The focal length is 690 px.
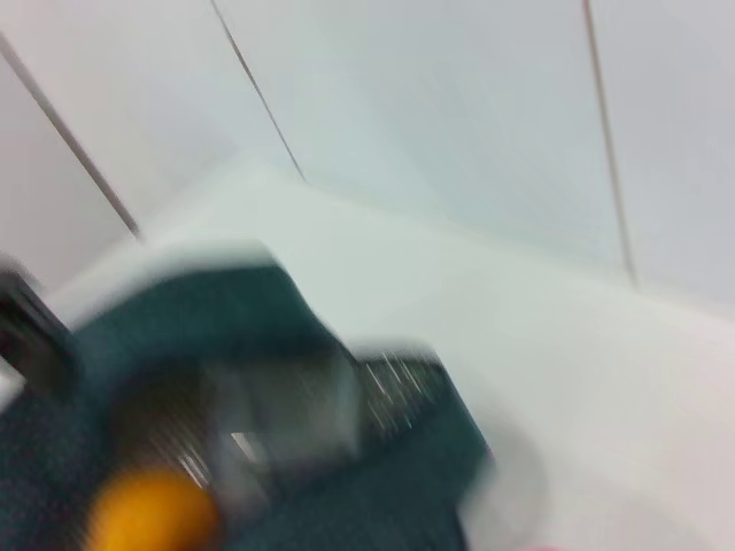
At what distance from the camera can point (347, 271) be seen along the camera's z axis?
0.66m

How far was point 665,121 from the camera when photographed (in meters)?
0.39

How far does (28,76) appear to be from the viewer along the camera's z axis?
1.20 m

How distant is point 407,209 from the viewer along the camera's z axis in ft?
2.08

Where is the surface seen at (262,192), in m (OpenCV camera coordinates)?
(-0.133, -0.102, 0.820)

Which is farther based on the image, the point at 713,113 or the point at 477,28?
the point at 477,28

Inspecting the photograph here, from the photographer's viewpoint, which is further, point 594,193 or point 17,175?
point 17,175

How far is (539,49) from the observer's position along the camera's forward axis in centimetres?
41.9

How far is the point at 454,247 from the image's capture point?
2.047ft

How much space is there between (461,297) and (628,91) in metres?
0.23

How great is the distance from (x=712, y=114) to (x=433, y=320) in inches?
10.49

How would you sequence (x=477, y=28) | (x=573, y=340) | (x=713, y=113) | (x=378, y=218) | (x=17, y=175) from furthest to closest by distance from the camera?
(x=17, y=175)
(x=378, y=218)
(x=573, y=340)
(x=477, y=28)
(x=713, y=113)

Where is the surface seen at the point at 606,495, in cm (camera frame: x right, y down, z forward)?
(13.6, 12.7, 41.0)

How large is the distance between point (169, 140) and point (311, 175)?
0.29 meters

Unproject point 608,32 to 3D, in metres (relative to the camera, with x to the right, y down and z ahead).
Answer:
(0.127, -0.134, 0.382)

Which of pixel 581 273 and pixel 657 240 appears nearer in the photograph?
pixel 657 240

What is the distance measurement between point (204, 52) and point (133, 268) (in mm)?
269

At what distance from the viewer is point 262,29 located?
589 millimetres

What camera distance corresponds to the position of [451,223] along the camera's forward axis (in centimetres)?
60.1

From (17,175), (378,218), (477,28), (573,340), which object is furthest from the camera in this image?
(17,175)

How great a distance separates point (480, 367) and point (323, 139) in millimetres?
269

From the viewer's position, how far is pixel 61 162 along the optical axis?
132.7cm

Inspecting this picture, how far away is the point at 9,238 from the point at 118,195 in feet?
0.74
